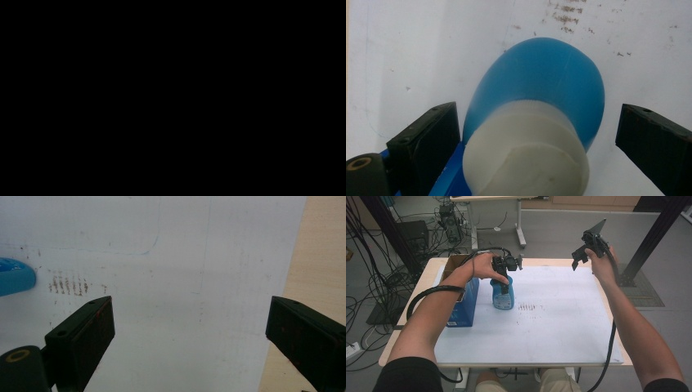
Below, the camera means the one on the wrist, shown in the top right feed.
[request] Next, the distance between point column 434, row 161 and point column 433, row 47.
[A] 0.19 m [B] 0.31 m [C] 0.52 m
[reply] [A] 0.19 m
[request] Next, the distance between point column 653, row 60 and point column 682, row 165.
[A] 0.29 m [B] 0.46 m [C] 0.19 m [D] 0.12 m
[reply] [C] 0.19 m
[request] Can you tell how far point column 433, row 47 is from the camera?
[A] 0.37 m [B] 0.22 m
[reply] [B] 0.22 m
